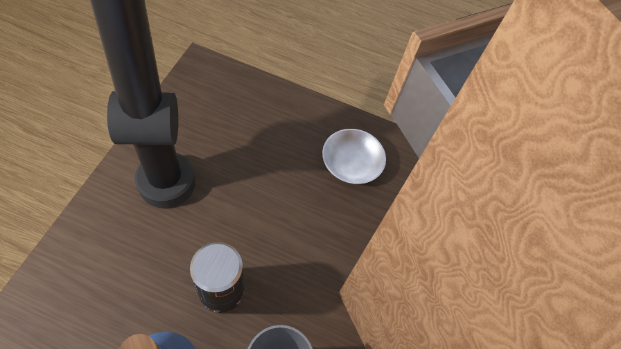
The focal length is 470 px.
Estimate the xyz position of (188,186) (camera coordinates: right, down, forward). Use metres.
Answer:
(-0.193, 0.019, 0.748)

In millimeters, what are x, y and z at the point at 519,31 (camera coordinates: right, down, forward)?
(106, -73, 241)

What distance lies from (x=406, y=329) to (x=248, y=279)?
0.284 meters

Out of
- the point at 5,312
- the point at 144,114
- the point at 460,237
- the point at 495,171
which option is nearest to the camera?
the point at 495,171

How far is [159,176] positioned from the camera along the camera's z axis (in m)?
0.703

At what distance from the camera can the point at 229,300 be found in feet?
2.094

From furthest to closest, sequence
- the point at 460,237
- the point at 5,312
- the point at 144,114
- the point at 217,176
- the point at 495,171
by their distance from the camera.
the point at 217,176 → the point at 5,312 → the point at 144,114 → the point at 460,237 → the point at 495,171

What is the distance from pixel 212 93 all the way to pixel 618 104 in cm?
75.5

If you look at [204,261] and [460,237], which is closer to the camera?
[460,237]

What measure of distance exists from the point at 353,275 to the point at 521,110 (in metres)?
0.410

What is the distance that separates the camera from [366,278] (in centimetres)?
58.4

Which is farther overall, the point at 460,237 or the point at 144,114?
the point at 144,114

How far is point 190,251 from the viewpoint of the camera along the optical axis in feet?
2.399

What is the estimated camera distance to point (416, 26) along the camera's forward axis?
2.030 metres

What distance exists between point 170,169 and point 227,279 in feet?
0.672

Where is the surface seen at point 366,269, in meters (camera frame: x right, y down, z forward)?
(0.068, 0.114, 0.570)

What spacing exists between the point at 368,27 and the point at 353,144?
1.288m

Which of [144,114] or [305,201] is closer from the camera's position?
[144,114]

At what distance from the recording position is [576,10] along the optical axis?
0.683 ft

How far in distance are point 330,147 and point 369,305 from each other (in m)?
0.318

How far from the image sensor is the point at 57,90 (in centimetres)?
168.0

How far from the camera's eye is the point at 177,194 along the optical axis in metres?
0.738

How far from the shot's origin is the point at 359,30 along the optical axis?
1983mm
